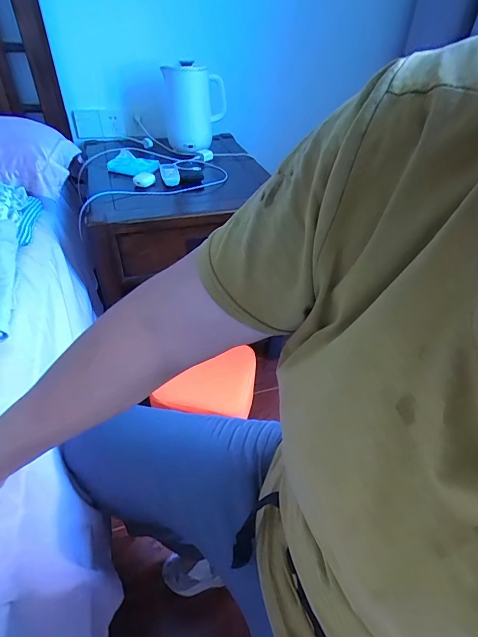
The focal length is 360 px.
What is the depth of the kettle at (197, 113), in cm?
114.9
